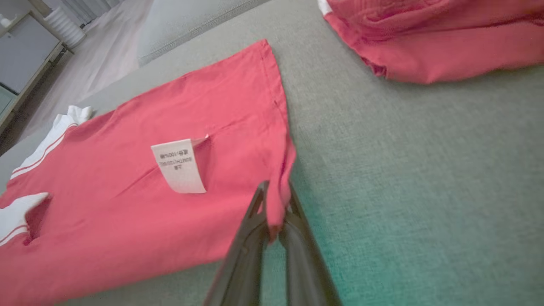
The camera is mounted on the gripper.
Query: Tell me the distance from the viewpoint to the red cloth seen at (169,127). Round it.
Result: about 21 cm
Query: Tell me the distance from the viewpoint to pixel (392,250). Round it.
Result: about 12 cm
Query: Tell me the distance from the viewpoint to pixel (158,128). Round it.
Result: about 21 cm
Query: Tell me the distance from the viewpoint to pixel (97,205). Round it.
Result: about 19 cm
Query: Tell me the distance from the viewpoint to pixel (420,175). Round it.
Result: about 13 cm
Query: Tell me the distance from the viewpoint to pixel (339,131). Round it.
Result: about 15 cm
